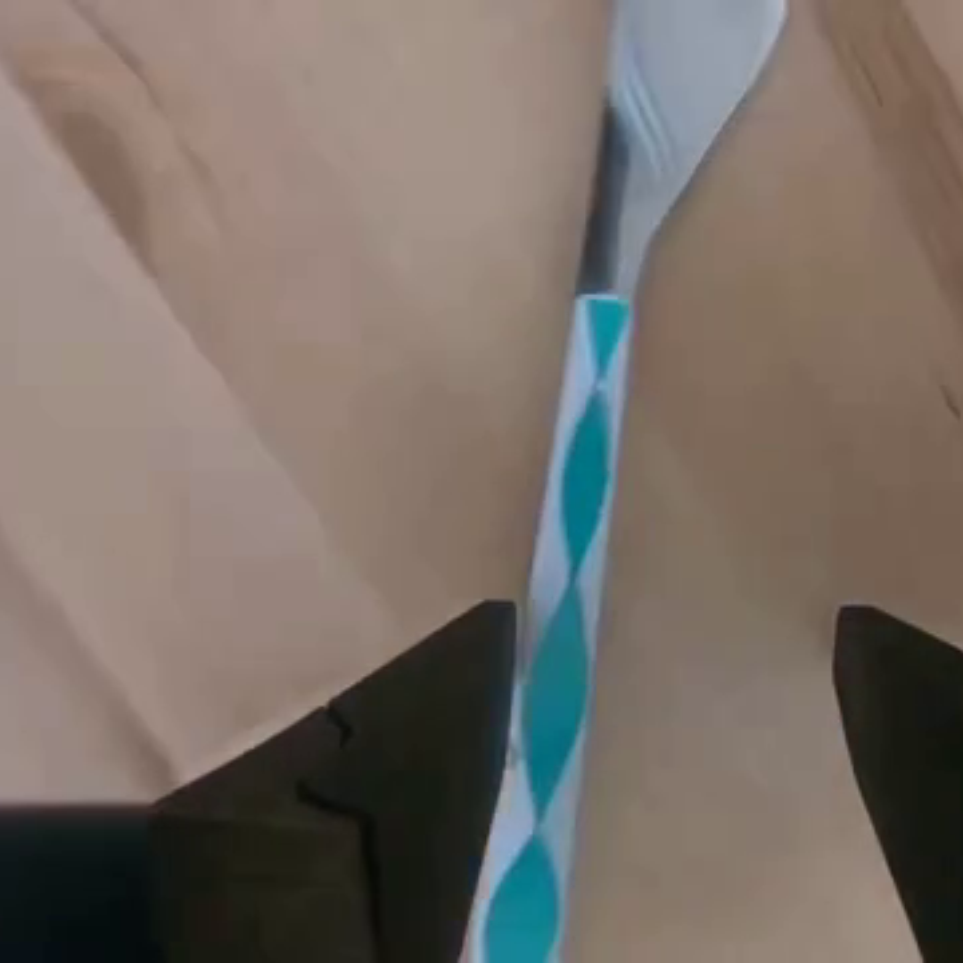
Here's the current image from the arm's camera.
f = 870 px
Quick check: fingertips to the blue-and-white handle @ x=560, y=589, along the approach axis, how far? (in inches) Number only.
0.3

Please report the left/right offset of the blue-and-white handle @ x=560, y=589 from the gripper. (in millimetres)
left by 17

